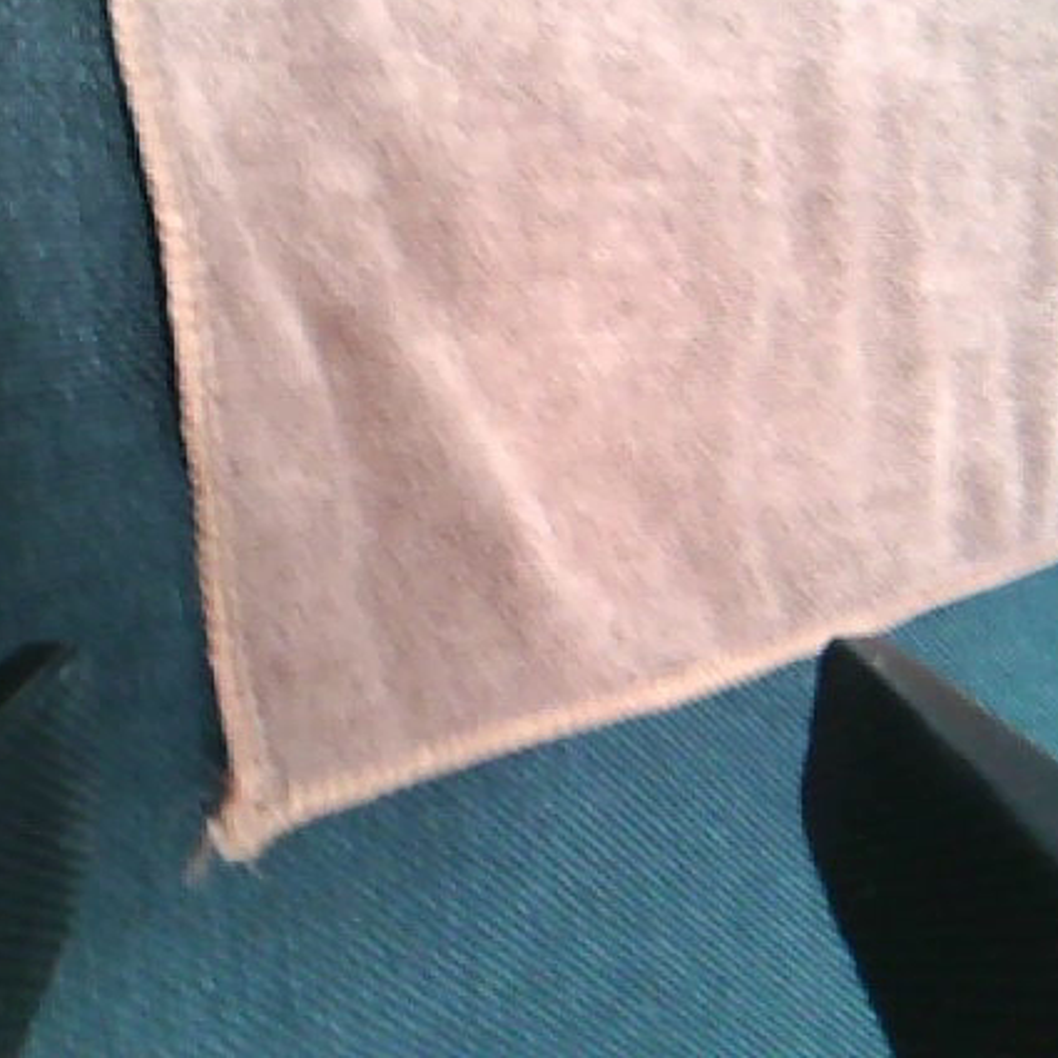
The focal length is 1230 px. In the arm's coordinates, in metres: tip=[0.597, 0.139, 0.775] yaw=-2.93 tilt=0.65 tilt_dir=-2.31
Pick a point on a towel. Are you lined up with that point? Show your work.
Towel: pixel (658, 287)
Spot straight below the gripper: (242, 639)
Gap right in the picture ~ 0.079 m
Gap up in the picture ~ 0.053 m
Picture right, in the arm's axes = (cos(yaw), sin(yaw)) = (cos(-2.93), sin(-2.93)) = (-0.978, -0.210)
Picture up, in the arm's axes = (-sin(yaw), cos(yaw)) = (0.210, -0.978)
Move = gap right * picture right + gap up * picture up = 0.079 * (-0.978, -0.210) + 0.053 * (0.210, -0.978) = (-0.066, -0.068) m
Goal = tip + move = (0.597, 0.139) + (-0.066, -0.068) = (0.531, 0.071) m
Length of the move = sqrt((-0.066)**2 + (-0.068)**2) = 0.095 m
Lined up (within 0.02 m)? 0.095 >= 0.02, so no
